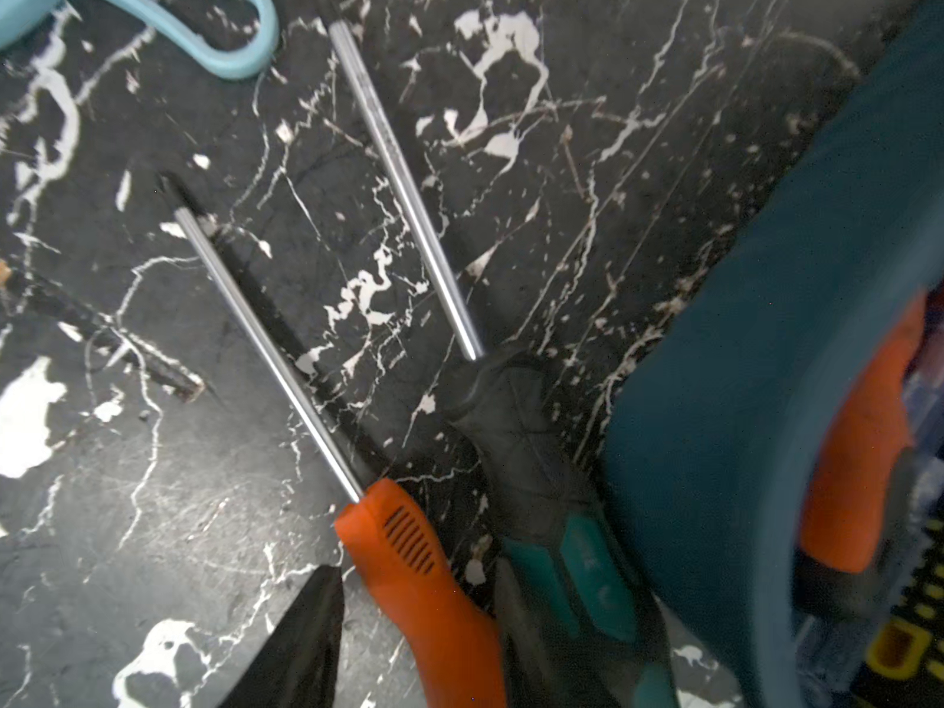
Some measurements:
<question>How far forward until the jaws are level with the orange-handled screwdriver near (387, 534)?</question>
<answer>0.7 cm along the approach axis.</answer>
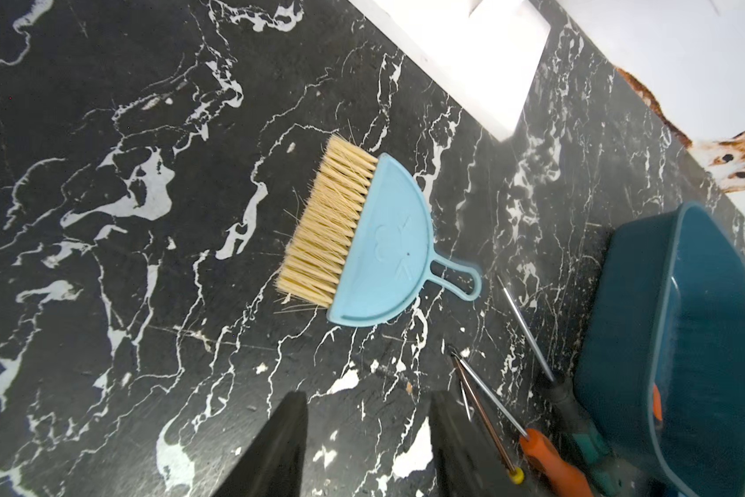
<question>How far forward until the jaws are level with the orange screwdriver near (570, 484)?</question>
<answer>6.5 cm along the approach axis.</answer>
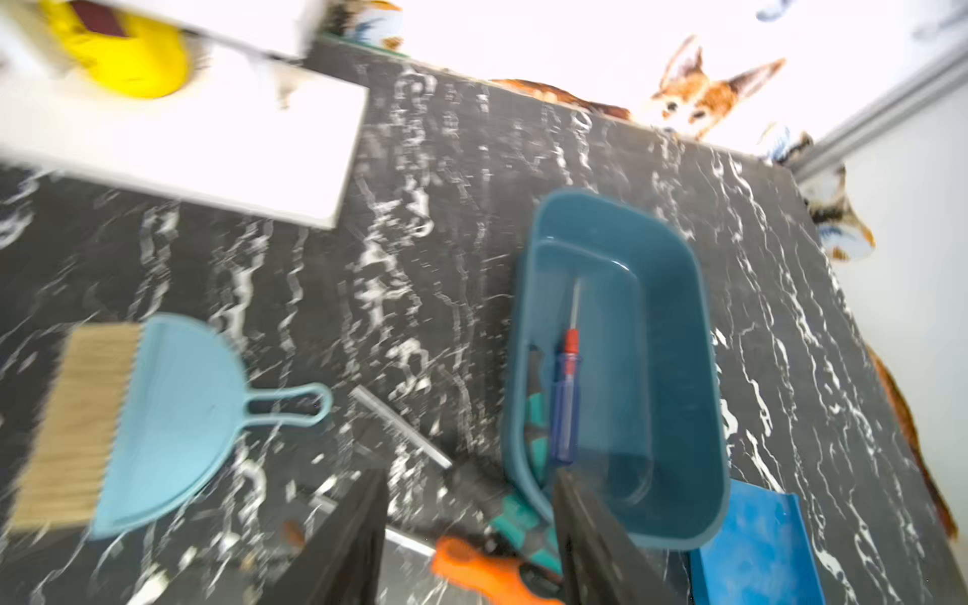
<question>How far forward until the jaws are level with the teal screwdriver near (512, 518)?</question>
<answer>7.8 cm along the approach axis.</answer>
